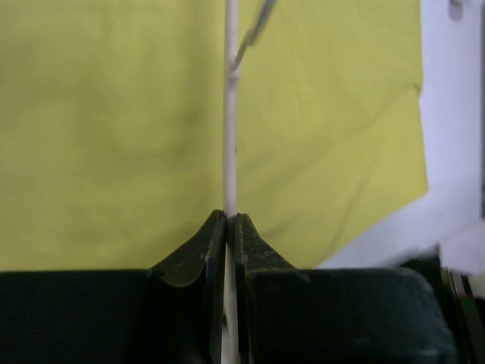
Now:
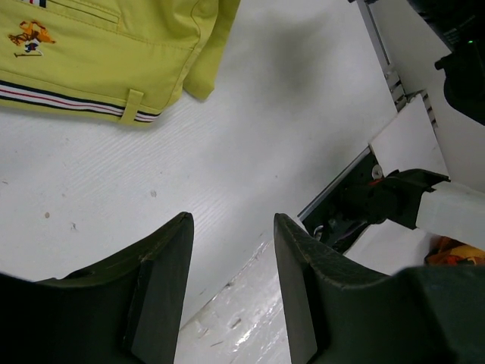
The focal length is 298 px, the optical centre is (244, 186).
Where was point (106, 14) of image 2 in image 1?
out of view
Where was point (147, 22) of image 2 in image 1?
out of view
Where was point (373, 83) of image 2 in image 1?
[468, 172]
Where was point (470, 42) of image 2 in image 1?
moved
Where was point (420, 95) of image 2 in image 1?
out of view
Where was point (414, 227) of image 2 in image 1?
moved
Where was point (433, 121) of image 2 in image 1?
out of view
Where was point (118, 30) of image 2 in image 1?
out of view
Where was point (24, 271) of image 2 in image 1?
out of view
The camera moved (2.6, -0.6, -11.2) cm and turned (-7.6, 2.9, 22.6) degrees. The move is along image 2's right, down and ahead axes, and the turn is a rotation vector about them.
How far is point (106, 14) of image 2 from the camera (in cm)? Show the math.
Match in image 1: out of view, so can't triangulate
Depth by eye ≈ 25.6 cm
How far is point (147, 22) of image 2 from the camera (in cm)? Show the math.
Match in image 1: out of view, so can't triangulate
Depth by eye ≈ 26.7 cm
